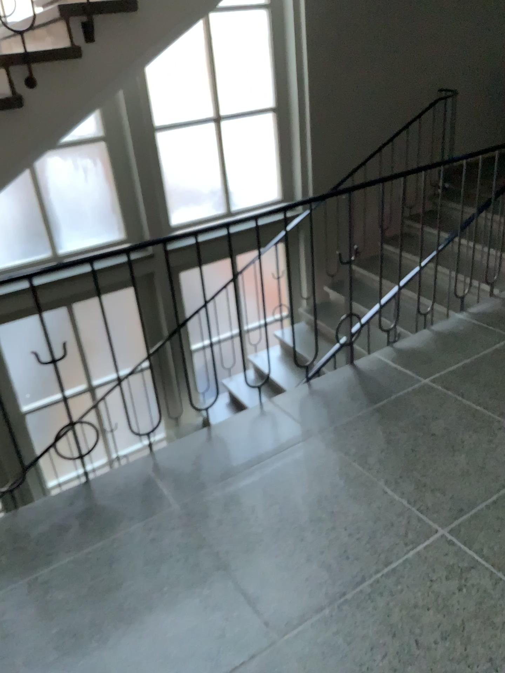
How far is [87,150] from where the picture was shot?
179 inches

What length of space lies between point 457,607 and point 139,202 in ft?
13.0

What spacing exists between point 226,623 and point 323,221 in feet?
5.63

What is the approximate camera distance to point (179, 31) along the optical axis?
2758 mm

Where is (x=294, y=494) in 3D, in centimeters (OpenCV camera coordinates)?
(16, 63, 214)

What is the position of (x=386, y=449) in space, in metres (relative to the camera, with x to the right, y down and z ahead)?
(0.56, 0.49, 2.33)

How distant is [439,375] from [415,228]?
2.52 ft

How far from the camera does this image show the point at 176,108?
4730 millimetres

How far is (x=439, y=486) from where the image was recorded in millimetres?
2102

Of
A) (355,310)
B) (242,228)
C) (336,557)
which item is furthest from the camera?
(355,310)

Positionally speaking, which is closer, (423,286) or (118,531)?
(118,531)

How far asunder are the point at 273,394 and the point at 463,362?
98cm

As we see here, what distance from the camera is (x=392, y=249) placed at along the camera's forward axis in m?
2.88

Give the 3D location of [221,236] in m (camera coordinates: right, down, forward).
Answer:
(-0.12, -0.38, 2.31)

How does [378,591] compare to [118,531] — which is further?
[118,531]

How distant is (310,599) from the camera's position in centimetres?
173

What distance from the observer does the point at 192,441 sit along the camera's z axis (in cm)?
250

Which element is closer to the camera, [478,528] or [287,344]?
[478,528]

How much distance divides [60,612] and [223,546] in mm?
550

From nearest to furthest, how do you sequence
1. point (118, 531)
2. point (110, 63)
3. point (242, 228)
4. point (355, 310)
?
point (118, 531), point (242, 228), point (110, 63), point (355, 310)

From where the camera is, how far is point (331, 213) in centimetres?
263

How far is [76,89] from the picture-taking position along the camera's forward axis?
2521 mm

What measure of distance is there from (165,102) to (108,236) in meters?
1.22
